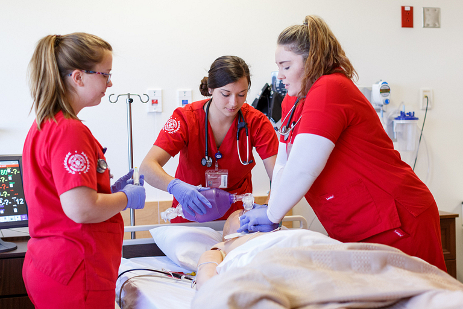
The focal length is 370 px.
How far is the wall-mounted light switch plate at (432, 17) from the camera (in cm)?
304.7
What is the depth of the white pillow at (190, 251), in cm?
171.8
